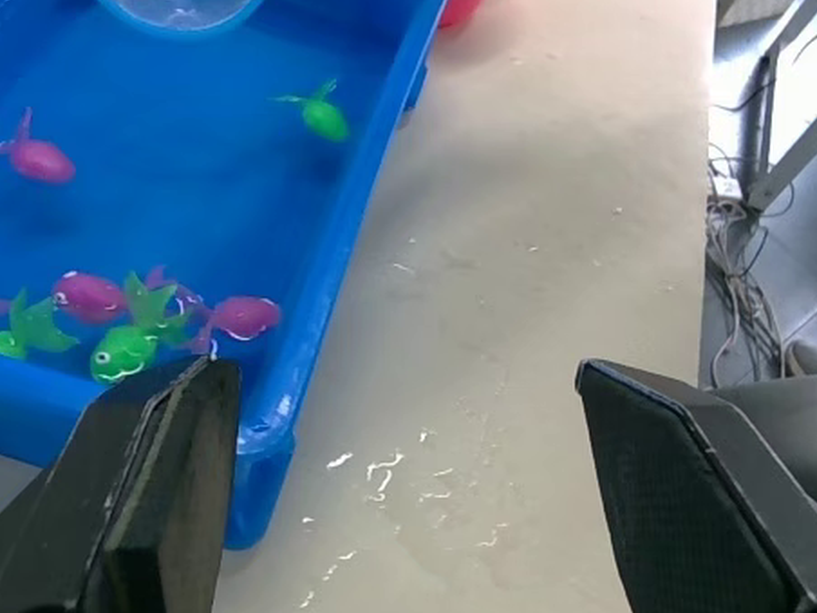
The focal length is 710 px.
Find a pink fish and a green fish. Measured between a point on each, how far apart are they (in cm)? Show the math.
Pink fish: at (87, 297), depth ≈ 23.4 cm
Green fish: at (29, 330), depth ≈ 22.7 cm
Offset across the image ≈ 1.9 cm
Depth offset = 23.4 - 22.7 = 0.7 cm
Straight-line distance = √(offset across the image² + depth offset²) = √(1.9² + 0.7²) = 2.0 cm
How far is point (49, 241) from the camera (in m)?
0.257
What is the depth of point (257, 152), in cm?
32.1
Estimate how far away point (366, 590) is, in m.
0.226
